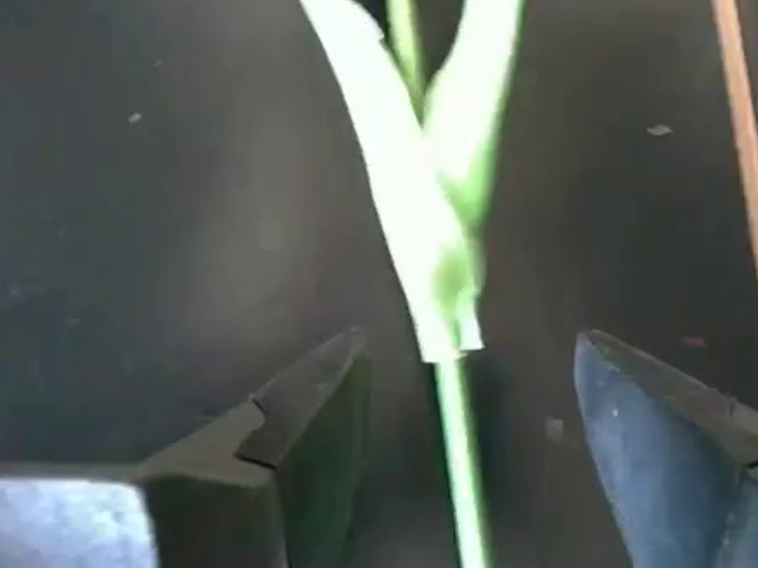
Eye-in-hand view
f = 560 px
With y measured upward from the image's bottom edge, which of the leaves near (435, 205) or the stem near (459, 438) comes first when sorting by y ascending?
(A) the stem
(B) the leaves
A
Scrolling through this picture from its lower end, which of the leaves near (435, 205) or the stem near (459, 438) do you come across first?
(A) the leaves
(B) the stem
B
